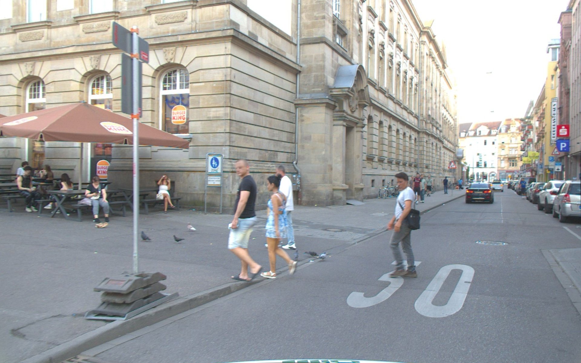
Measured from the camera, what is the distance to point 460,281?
759cm

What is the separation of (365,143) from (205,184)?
1677 centimetres

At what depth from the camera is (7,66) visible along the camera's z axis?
74.3 feet

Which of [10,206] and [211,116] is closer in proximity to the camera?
[10,206]

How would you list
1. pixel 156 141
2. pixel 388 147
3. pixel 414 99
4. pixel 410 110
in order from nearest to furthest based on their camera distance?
pixel 156 141 → pixel 388 147 → pixel 410 110 → pixel 414 99

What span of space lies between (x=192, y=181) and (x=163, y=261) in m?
10.1

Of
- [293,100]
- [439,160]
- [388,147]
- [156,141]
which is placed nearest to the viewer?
[156,141]

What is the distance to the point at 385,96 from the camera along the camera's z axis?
1527 inches

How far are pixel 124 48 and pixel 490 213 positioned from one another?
68.8ft

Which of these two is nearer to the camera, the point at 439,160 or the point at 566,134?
the point at 566,134

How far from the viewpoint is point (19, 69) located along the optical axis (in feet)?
73.6

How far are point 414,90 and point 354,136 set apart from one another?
88.5 ft

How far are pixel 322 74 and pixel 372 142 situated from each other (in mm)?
12447

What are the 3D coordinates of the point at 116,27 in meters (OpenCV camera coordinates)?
(-1.89, -1.53, 5.17)

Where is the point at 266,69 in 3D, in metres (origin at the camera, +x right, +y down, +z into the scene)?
(-1.23, -4.43, 20.84)

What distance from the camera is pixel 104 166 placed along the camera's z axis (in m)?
21.1

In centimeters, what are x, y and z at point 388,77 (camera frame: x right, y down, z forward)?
(754, -782, 3953)

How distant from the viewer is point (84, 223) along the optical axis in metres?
13.5

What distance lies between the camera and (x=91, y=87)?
2136 centimetres

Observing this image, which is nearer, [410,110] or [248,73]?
[248,73]

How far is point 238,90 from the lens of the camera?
61.2 ft

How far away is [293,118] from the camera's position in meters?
23.7

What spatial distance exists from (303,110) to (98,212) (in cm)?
1230
